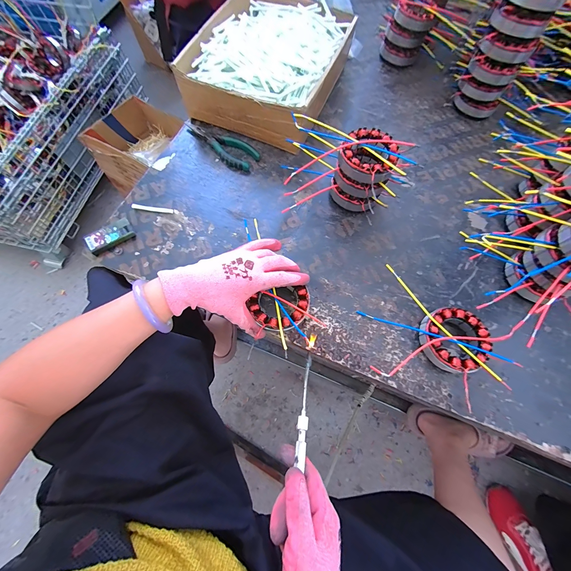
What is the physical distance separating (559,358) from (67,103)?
139.3 cm

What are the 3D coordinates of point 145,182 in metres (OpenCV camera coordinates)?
(-0.245, -0.180, 0.456)

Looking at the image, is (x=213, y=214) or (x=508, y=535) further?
(x=508, y=535)

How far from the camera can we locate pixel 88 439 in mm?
300

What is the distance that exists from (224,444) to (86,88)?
47.42 inches

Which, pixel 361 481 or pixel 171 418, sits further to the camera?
pixel 361 481

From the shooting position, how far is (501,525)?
701 mm

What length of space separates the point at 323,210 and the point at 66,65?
1.017 m

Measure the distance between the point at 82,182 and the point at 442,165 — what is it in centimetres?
115.1

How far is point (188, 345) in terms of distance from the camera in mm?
374

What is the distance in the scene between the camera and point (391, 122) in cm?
55.2

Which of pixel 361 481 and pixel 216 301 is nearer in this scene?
pixel 216 301

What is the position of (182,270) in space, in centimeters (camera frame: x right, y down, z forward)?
(-12.2, -1.8, 30.9)

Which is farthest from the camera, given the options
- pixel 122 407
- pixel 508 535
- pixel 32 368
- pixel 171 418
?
pixel 508 535

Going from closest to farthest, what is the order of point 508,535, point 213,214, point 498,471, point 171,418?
1. point 171,418
2. point 213,214
3. point 508,535
4. point 498,471

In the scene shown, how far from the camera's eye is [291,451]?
0.979 feet

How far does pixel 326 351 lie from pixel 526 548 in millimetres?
853

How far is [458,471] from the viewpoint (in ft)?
1.702

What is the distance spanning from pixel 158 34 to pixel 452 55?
0.819 metres

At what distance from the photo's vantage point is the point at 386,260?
16.77 inches

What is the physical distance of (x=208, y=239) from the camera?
0.424m

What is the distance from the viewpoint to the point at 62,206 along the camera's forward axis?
0.916 meters

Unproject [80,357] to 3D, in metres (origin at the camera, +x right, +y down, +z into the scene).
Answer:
(-0.212, 0.075, 0.270)
